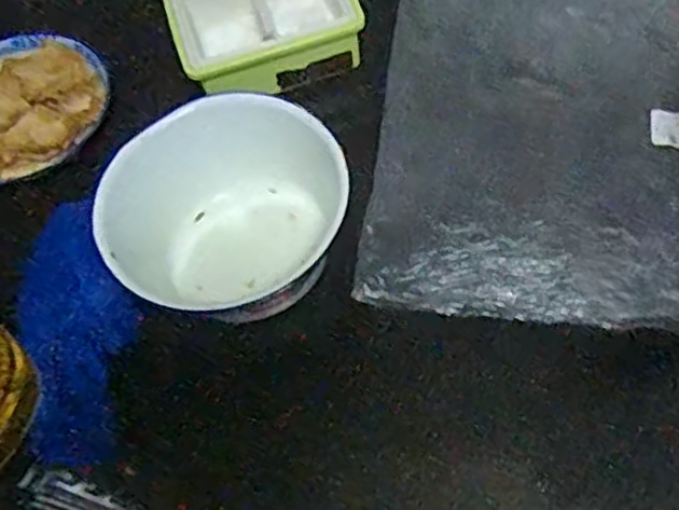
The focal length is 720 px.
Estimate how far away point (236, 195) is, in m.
0.524
